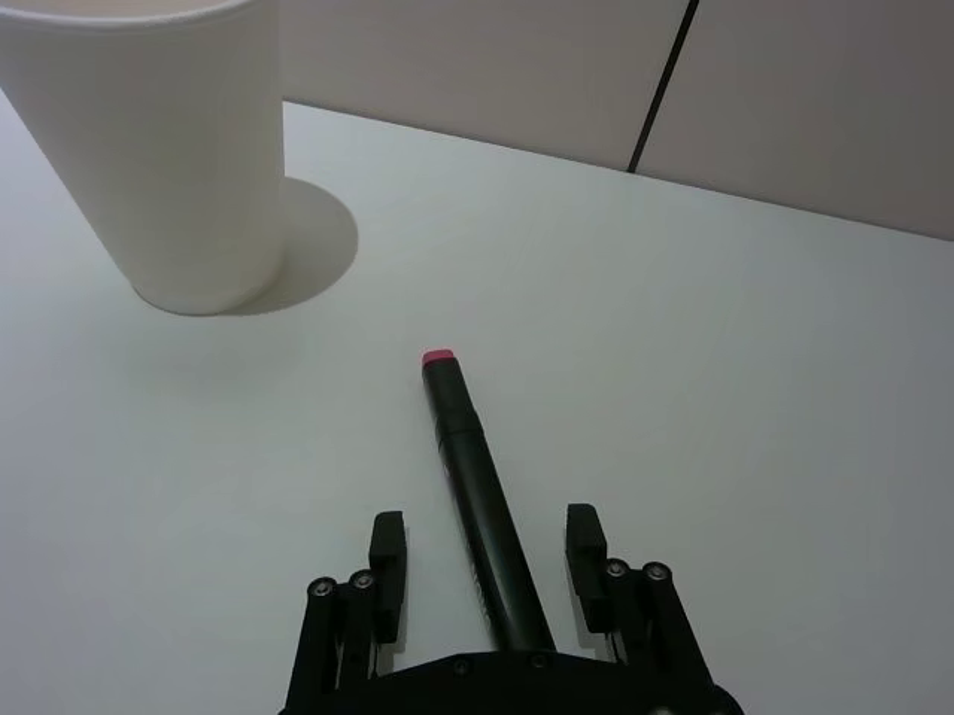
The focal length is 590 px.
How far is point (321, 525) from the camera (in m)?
0.187
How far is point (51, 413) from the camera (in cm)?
20.1
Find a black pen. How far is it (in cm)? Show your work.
Pixel: (504, 581)
Endpoints: (457, 511), (504, 496)
Apparent size = √((504 − 457)² + (511 − 496)²) = 49 px
Actual size ≈ 1.5 cm
Distance from the camera = focal length × actual size ÷ apparent size = 590 × 1.5 ÷ 49 = 18.1 cm
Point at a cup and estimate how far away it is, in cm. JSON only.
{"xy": [146, 100], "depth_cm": 16.0}
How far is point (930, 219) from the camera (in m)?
0.317
